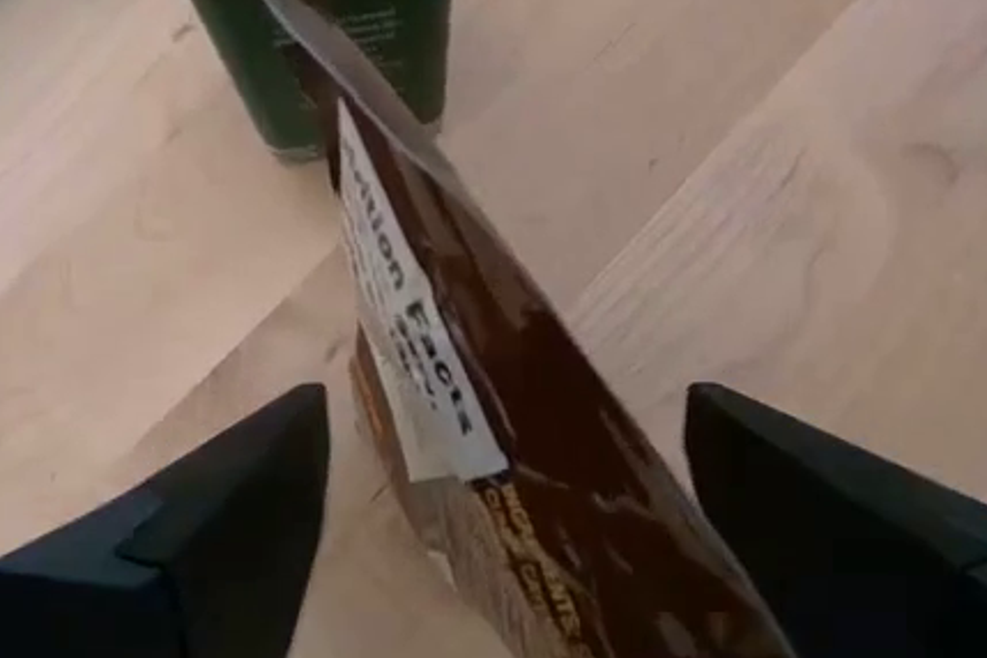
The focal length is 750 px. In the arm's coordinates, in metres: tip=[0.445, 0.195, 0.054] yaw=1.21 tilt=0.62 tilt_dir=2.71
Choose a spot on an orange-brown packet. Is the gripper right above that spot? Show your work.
Orange-brown packet: at (500, 452)
Where the gripper would land: (503, 427)
Offset right in the picture ≈ -0.008 m
Offset up in the picture ≈ -0.007 m
Picture right, in the arm's axes = (cos(yaw), sin(yaw)) = (cos(1.21), sin(1.21)) = (0.353, 0.936)
Picture up, in the arm's axes = (-sin(yaw), cos(yaw)) = (-0.936, 0.353)
Move = offset right * picture right + offset up * picture up = -0.008 * (0.353, 0.936) + (-0.007) * (-0.936, 0.353) = (0.004, -0.010) m
New position = tip + move = (0.445, 0.195) + (0.004, -0.010) = (0.449, 0.185) m
Length of the move = sqrt(0.004^2 + (-0.010)^2) = 0.011 m
Lined up (within 0.02 m)? 0.011 < 0.02, so yes
